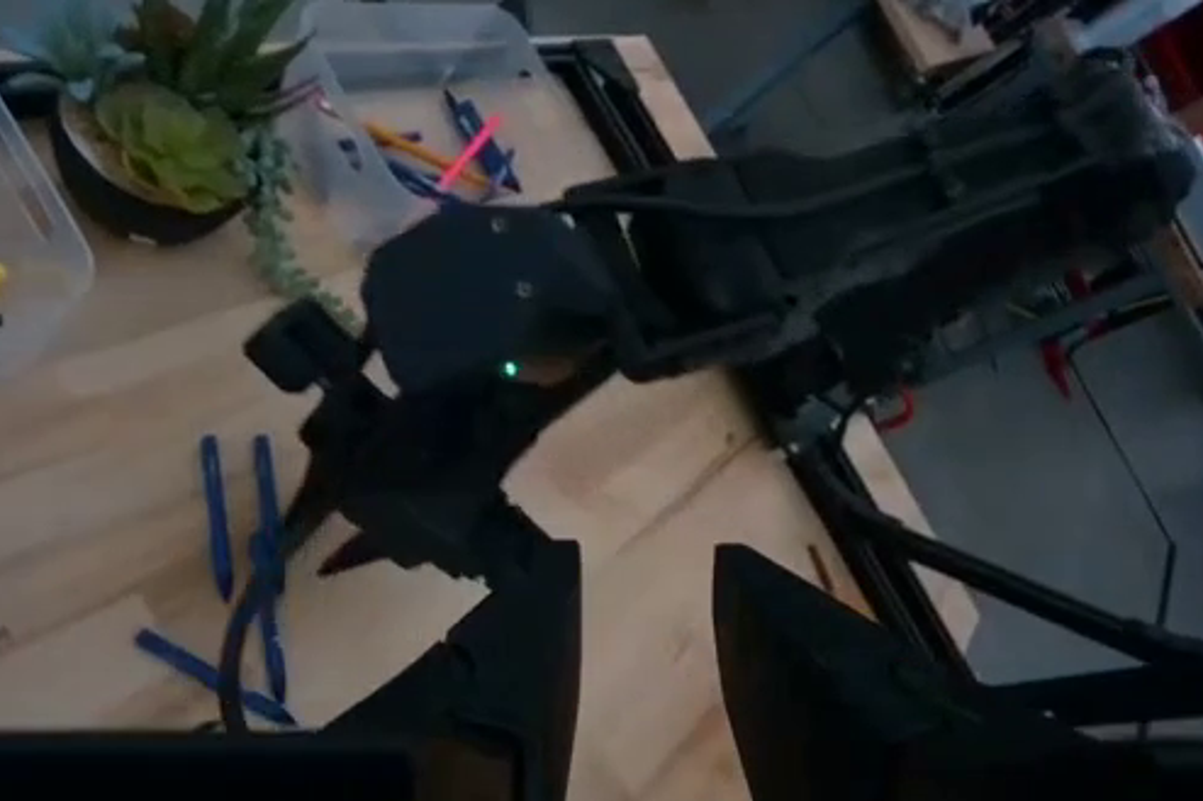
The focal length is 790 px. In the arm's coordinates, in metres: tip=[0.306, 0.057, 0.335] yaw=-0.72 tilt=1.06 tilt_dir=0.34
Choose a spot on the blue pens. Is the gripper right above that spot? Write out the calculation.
Blue pens: at (217, 514)
Where the gripper would land: (88, 790)
Gap right in the image ≈ 0.022 m
Gap up in the image ≈ 0.132 m
Image right, in the arm's axes = (cos(yaw), sin(yaw)) = (cos(-0.72), sin(-0.72)) = (0.752, -0.659)
Image up, in the arm's axes = (-sin(yaw), cos(yaw)) = (0.659, 0.752)
Move = gap right × image right + gap up × image up = 0.022 × (0.752, -0.659) + 0.132 × (0.659, 0.752) = (0.104, 0.085) m
Target = tip + move = (0.306, 0.057) + (0.104, 0.085) = (0.410, 0.142) m
Length of the move = √(0.104² + 0.085²) = 0.134 m
Lined up (within 0.02 m)? 0.134 ≥ 0.02, so no
